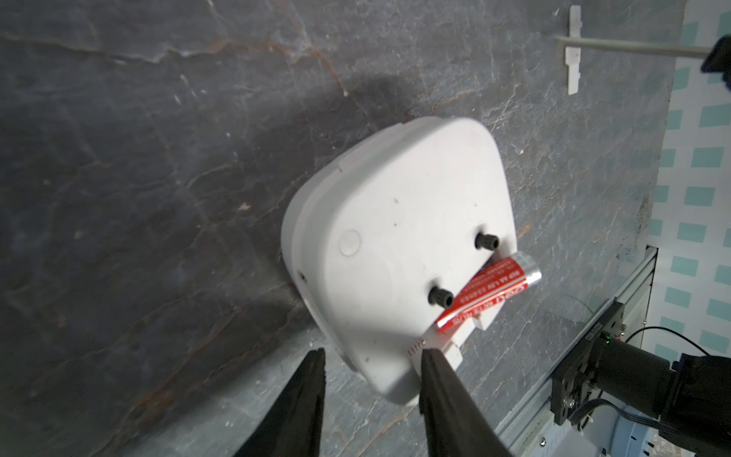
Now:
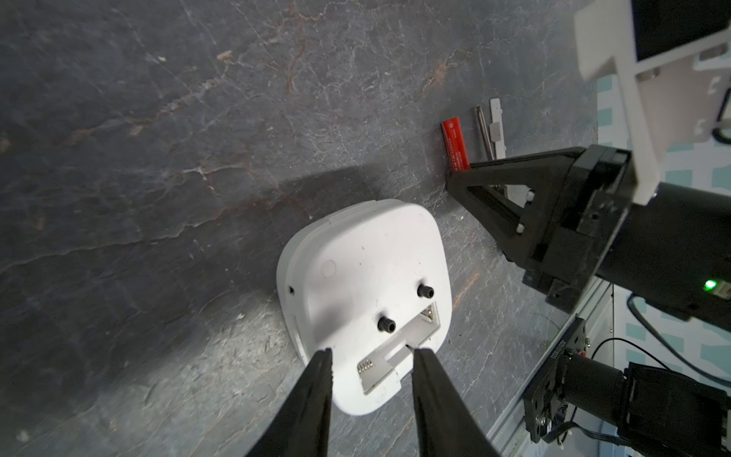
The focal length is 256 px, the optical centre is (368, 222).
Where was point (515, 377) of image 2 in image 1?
[548, 353]
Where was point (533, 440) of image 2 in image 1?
[557, 422]
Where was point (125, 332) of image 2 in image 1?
[76, 188]
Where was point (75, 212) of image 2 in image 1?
out of view
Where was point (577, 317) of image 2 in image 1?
[616, 300]
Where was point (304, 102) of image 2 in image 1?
out of view
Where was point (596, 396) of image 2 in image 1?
[637, 384]
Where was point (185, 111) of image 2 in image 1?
out of view
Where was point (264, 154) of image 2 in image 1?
out of view
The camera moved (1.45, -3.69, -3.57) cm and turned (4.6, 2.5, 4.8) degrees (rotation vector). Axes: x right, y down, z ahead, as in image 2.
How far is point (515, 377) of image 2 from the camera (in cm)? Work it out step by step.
Match in image 1: (548, 353)
Lens distortion: small, but non-square pixels can throw off triangulation
Depth ≈ 29.7 cm
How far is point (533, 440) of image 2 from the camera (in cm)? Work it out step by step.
Match in image 1: (557, 422)
Lens distortion: small, but non-square pixels can throw off triangulation
Depth ≈ 31.4 cm
